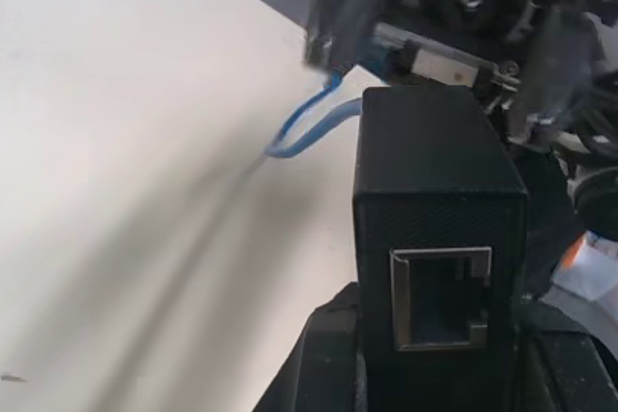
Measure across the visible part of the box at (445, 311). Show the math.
Actual size ≈ 1.9 cm
Opposite edges: (361, 311), (513, 311)
Apparent size = 513 − 361 = 152 px
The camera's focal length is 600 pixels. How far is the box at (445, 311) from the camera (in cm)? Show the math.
Depth = focal length × actual size / apparent size = 600 × 1.9 / 152 = 7.5 cm
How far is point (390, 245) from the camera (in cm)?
7.3
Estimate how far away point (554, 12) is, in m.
0.152
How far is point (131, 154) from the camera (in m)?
0.296
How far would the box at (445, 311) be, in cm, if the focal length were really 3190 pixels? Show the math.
Depth = focal length × actual size / apparent size = 3190 × 1.9 / 152 = 39.9 cm
